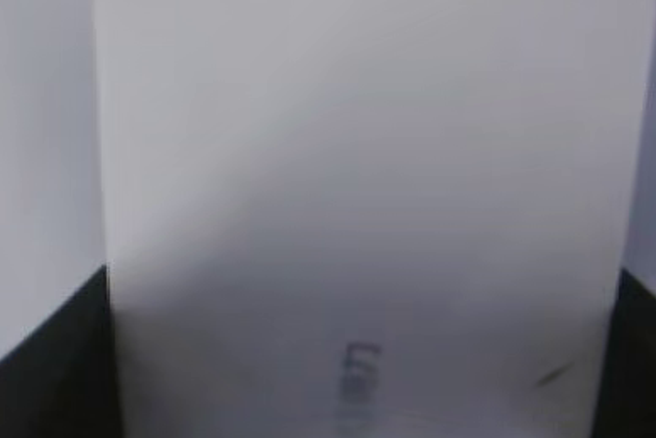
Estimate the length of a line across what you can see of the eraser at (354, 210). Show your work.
Actual span: about 6.1 cm
Endpoints: (105, 210), (629, 210)
Span in pixels = 629 - 105 = 524 px
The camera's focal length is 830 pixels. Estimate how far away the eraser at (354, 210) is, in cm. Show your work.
Depth = focal length * actual span / span in pixels = 830 * 6.1 / 524 = 9.7 cm
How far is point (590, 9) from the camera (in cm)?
8.9
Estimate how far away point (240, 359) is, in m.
0.102
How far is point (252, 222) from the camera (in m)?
0.097
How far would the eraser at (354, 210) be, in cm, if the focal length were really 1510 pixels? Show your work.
Depth = focal length * actual span / span in pixels = 1510 * 6.1 / 524 = 17.6 cm
